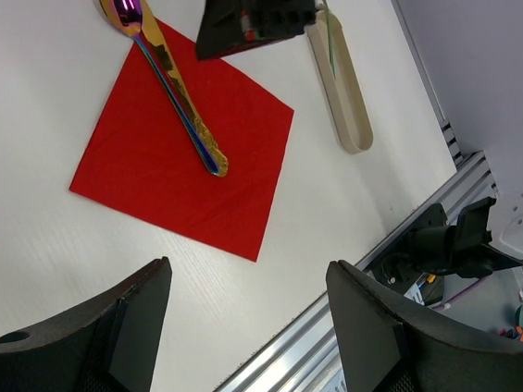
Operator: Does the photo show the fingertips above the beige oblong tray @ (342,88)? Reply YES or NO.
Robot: NO.
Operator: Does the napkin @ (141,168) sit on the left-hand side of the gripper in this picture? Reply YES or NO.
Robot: YES
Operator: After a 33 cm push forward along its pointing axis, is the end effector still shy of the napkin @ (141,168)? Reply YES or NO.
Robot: NO
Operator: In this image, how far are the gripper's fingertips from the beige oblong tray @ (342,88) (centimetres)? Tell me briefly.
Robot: 42.6 cm from the fingertips.
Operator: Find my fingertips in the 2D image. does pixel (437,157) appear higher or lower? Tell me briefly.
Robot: In the 2D image, pixel (437,157) appears higher than the fingertips.
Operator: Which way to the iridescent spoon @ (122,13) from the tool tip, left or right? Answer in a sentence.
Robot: The answer is left.
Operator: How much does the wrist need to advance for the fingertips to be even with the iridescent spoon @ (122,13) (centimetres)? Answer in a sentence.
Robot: It's 29.0 cm.
